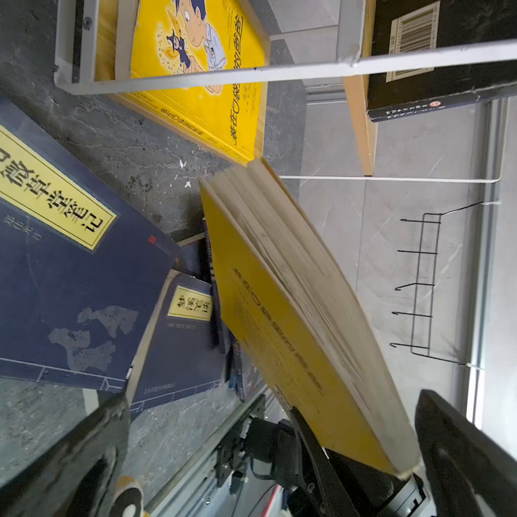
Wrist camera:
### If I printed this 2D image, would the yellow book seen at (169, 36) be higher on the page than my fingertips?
Yes.

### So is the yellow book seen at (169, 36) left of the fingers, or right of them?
Left.

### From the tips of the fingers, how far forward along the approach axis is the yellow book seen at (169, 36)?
Approx. 217 mm.

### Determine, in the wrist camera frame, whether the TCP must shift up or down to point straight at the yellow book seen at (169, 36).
Up.

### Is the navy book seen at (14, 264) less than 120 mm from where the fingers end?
No.

